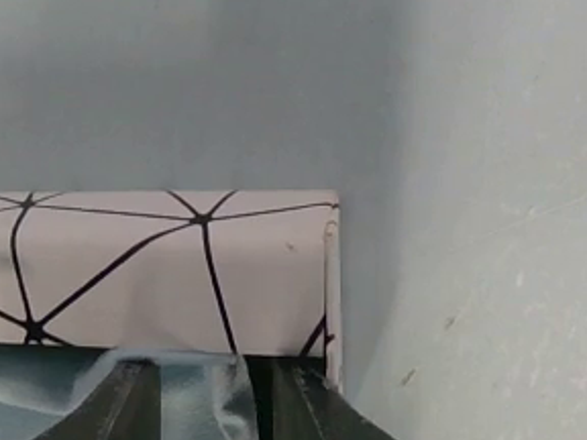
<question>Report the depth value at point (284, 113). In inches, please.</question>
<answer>5.9 inches</answer>
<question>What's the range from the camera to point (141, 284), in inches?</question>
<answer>5.4 inches</answer>
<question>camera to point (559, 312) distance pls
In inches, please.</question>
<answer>6.1 inches</answer>
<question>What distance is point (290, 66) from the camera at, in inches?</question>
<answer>5.8 inches</answer>
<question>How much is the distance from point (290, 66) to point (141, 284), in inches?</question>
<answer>1.9 inches</answer>
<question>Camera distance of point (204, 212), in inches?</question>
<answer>5.6 inches</answer>
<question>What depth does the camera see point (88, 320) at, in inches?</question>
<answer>5.4 inches</answer>
